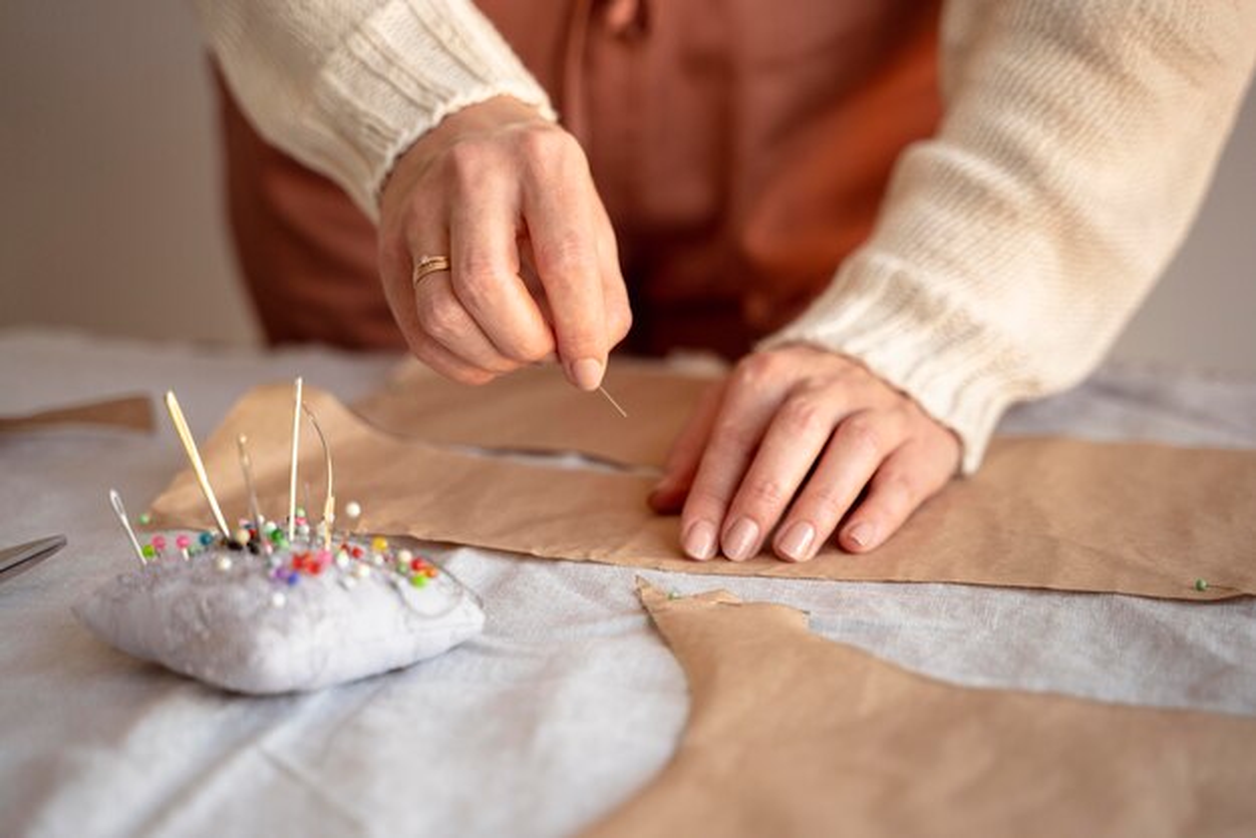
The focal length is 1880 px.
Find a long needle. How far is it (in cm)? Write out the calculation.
Location: (293, 472)
Endpoints: (289, 542), (297, 375)
Apparent span = √((297 - 289)² + (542 - 375)²) = 167 px
True span ≈ 5.5 cm
Distance = focal length × true span / apparent span = 1880 × 5.5 / 167 = 61.9 cm
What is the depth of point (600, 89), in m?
0.898
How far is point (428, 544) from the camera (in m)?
0.691
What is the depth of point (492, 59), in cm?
75.2
